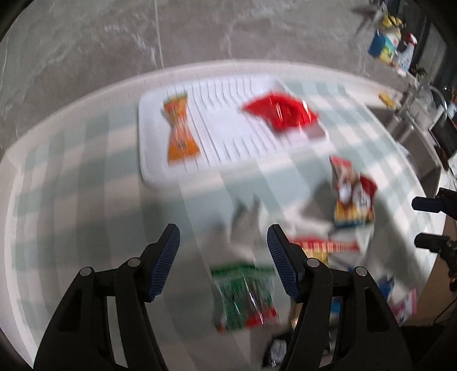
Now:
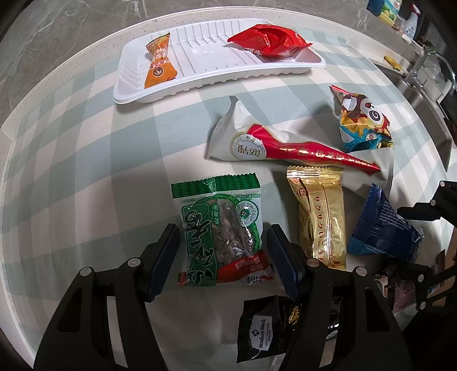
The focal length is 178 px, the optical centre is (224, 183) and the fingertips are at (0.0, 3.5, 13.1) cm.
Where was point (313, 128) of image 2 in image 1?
[313, 208]
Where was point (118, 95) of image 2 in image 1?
[147, 174]
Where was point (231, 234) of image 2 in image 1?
[254, 300]
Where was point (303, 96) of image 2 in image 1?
[306, 174]
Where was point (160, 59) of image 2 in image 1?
[182, 131]
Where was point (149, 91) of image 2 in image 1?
[175, 172]
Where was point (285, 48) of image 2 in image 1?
[296, 125]
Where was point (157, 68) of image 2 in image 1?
[181, 142]
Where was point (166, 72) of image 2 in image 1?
[189, 150]
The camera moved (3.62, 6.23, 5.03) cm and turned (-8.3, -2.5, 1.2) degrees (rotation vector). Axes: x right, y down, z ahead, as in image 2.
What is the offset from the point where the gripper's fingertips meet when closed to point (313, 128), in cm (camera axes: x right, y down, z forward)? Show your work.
Same point in image 1: (313, 208)
Lens distortion: too large to triangulate
Estimated depth: about 17.7 cm
Right of the camera: about 10.1 cm
Down from the camera: about -6.3 cm
From the fingertips = (right, down, depth) - fingertips = (10.1, -6.3, 17.7) - (0.0, 3.5, 13.1) = (10.1, -9.8, 4.6) cm
Between the fingers? no
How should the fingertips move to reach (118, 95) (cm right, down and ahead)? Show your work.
Same point in image 1: (147, 174)
Lens distortion: too large to triangulate
Estimated depth: about 16.6 cm
Right of the camera: about -12.7 cm
Down from the camera: about -10.6 cm
From the fingertips = (right, down, depth) - fingertips = (-12.7, -10.6, 16.6) - (0.0, 3.5, 13.1) = (-12.7, -14.1, 3.5) cm
Between the fingers? no
